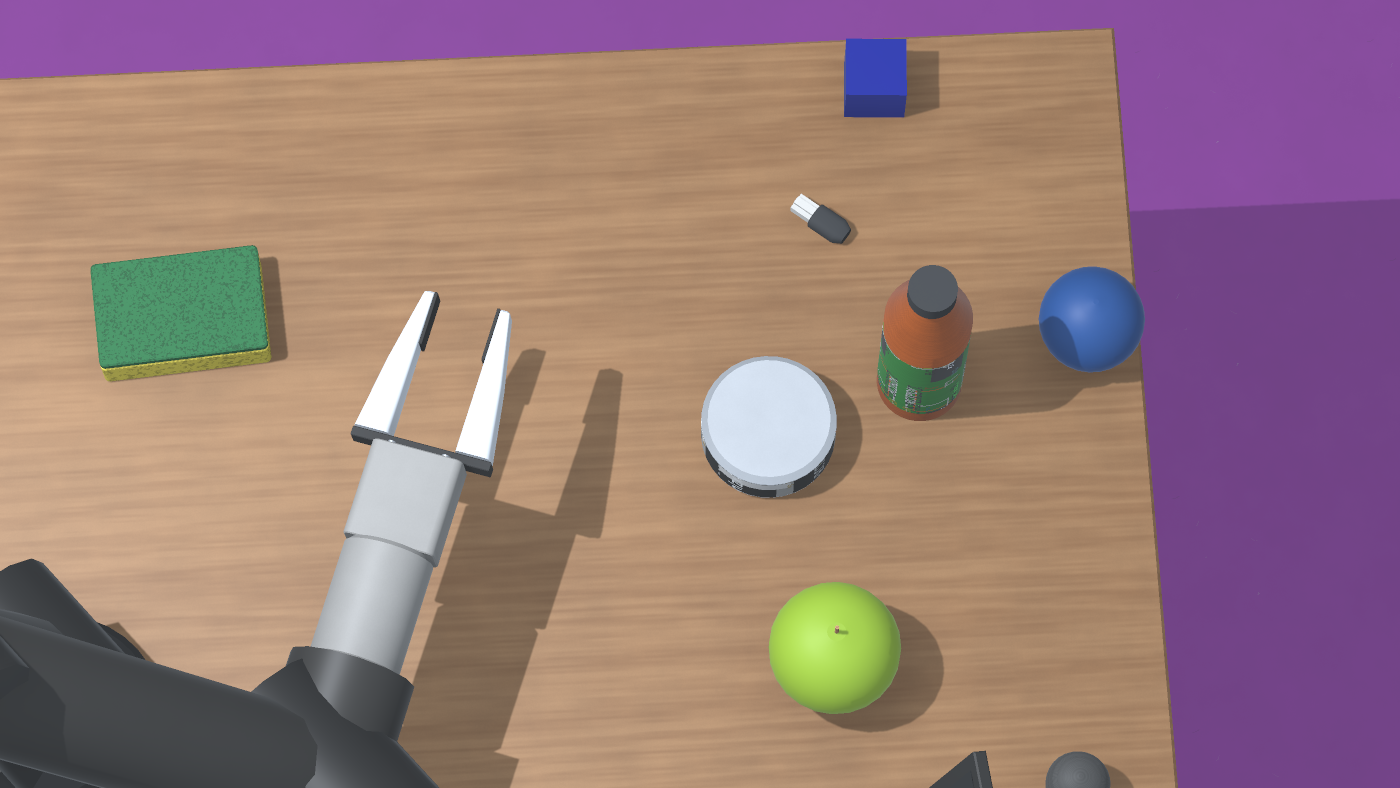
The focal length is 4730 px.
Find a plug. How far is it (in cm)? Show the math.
Location: (821, 219)
Endpoints: (794, 201), (846, 236)
Size in the image = √((846 - 794)² + (236 - 201)²) = 63 px
True size ≈ 4.1 cm
Distance from the camera = focal length × true size / size in the image = 4730 × 4.1 / 63 = 307.8 cm
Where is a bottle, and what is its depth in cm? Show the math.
Location: (924, 345)
Endpoints: (881, 336), (967, 348)
Size in the image = √((967 - 881)² + (348 - 336)²) = 87 px
True size ≈ 5.3 cm
Distance from the camera = focal length × true size / size in the image = 4730 × 5.3 / 87 = 288.1 cm
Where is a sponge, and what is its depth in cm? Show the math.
Location: (180, 313)
Endpoints: (95, 323), (265, 303)
Size in the image = √((265 - 95)² + (323 - 303)²) = 171 px
True size ≈ 10.8 cm
Distance from the camera = focal length × true size / size in the image = 4730 × 10.8 / 171 = 298.7 cm
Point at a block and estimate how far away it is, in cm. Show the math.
Location: (875, 78)
Endpoints: (875, 39), (875, 116)
Size in the image = 116 - 39 = 77 px
True size ≈ 5.0 cm
Distance from the camera = focal length × true size / size in the image = 4730 × 5.0 / 77 = 307.1 cm
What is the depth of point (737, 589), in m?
2.96
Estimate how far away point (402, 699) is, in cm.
279.3
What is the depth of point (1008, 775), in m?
2.92
